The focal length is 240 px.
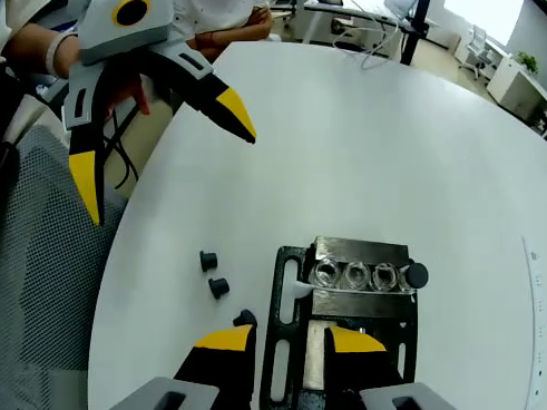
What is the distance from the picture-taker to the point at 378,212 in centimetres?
23.0

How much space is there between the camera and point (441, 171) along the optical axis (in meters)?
0.263

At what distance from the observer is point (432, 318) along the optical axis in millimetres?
169

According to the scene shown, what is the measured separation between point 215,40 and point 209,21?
2.96 inches

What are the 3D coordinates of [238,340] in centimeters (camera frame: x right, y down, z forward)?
(-1.5, 5.5, 8.4)

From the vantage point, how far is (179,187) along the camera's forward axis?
249mm

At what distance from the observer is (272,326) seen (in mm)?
172

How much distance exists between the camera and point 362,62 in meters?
0.426

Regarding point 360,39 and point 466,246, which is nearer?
point 466,246

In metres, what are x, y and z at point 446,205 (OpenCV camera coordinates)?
(0.211, -0.002, 0.234)

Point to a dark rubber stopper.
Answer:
(416, 275)

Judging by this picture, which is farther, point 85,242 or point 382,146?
point 382,146

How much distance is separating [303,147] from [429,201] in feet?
0.548

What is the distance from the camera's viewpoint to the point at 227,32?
63.2cm

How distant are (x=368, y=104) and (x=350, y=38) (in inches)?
104.74

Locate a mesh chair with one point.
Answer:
[19, 302]

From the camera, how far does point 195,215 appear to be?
0.230 m

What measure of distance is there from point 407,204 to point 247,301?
0.197 m

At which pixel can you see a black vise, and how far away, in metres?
[287,325], 0.172 metres

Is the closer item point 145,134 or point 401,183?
point 401,183
